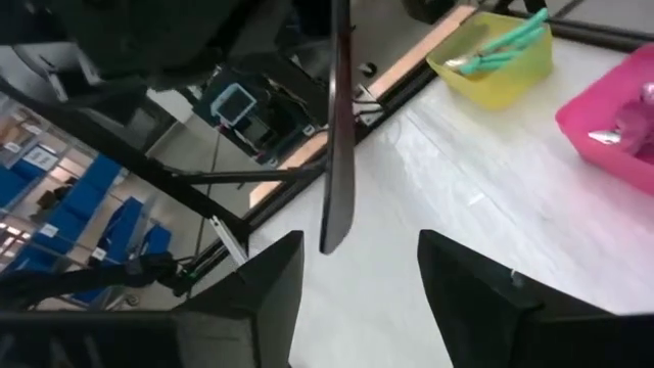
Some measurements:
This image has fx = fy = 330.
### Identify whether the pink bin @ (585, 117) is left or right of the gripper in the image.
Right

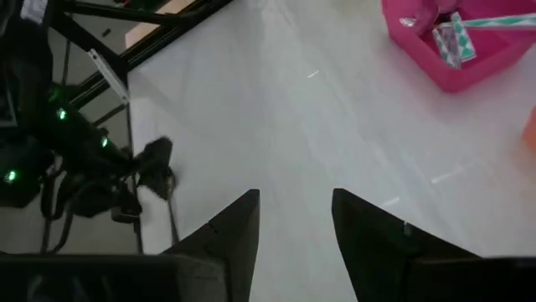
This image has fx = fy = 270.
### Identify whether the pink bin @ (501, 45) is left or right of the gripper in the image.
Right

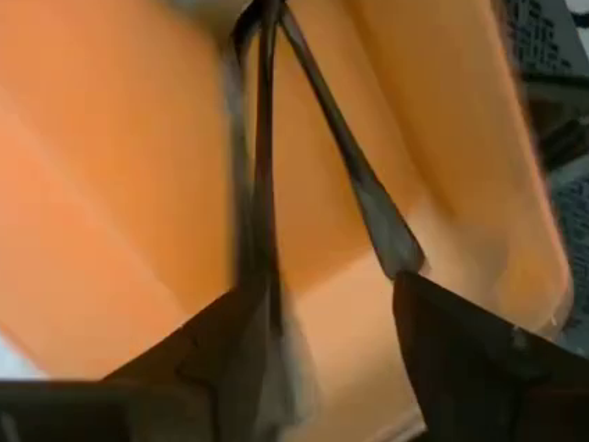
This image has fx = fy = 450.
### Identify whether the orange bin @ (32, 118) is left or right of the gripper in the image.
Left

